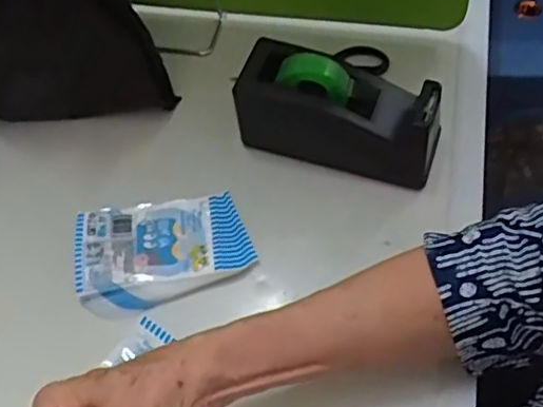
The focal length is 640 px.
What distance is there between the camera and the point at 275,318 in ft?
1.178

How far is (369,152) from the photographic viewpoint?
0.458 m

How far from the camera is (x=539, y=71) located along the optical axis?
85.4 cm

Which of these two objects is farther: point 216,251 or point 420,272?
point 216,251

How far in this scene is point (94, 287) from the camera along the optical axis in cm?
45.5

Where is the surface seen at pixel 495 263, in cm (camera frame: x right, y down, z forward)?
(12.6, 3.4, 35.4)

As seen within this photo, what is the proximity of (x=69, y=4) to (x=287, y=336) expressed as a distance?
0.286m

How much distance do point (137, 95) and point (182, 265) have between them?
157 mm

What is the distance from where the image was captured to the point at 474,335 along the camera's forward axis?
363mm

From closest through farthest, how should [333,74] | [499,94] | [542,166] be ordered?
[333,74] → [499,94] → [542,166]

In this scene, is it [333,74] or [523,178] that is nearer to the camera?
[333,74]

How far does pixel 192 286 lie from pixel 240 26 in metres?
0.258

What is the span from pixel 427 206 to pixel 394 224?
33 millimetres

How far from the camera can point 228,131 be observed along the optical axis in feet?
1.736

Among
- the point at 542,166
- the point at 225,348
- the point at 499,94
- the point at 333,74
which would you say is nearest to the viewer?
the point at 225,348

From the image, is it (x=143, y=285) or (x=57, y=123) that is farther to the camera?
(x=57, y=123)

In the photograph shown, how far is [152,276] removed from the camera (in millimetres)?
457

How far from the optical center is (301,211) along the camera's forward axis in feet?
1.616

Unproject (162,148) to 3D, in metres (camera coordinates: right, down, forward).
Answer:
(-0.090, -0.046, 0.542)

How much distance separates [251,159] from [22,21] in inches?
7.58

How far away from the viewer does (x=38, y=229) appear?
21.09 inches

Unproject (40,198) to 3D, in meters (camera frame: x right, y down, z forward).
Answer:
(-0.186, -0.004, 0.530)

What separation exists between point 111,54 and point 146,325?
209 millimetres
